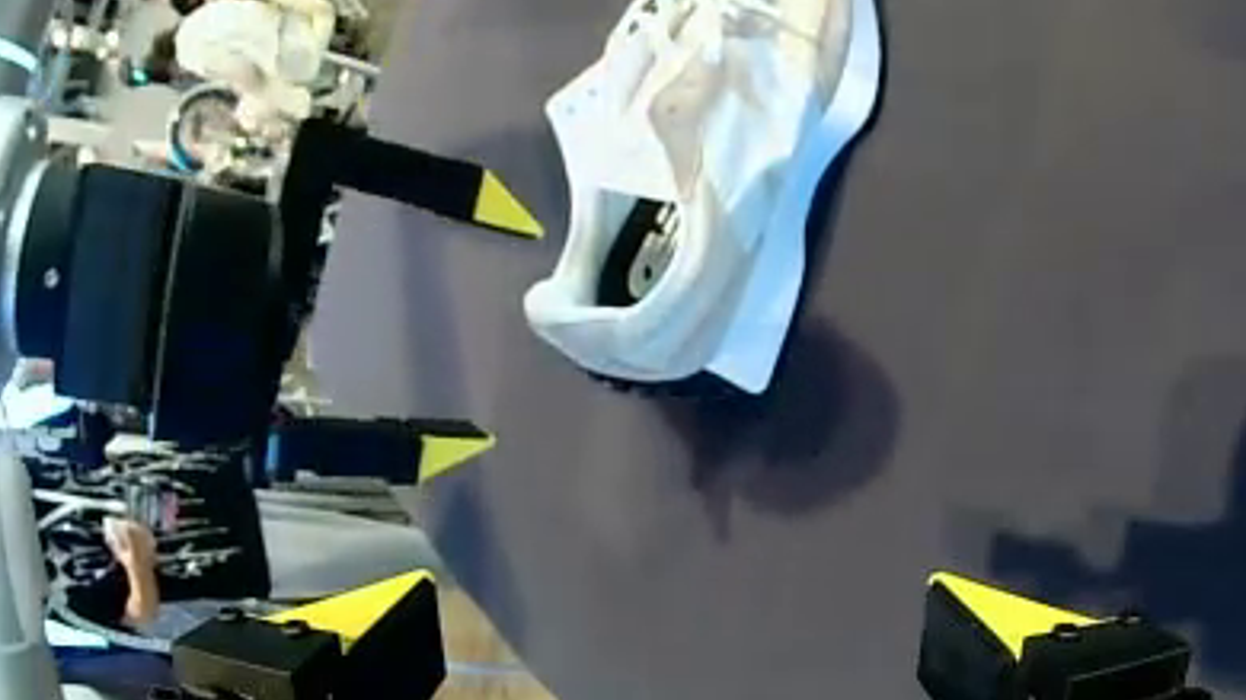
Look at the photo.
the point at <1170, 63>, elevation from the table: 0 mm.
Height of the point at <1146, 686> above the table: 199 mm.
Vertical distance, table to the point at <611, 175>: 92 mm.
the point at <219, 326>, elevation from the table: 262 mm.
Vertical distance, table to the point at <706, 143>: 94 mm.
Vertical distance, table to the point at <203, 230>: 271 mm.
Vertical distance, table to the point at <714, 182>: 87 mm.
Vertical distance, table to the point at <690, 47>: 104 mm.
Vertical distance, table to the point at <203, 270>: 269 mm.
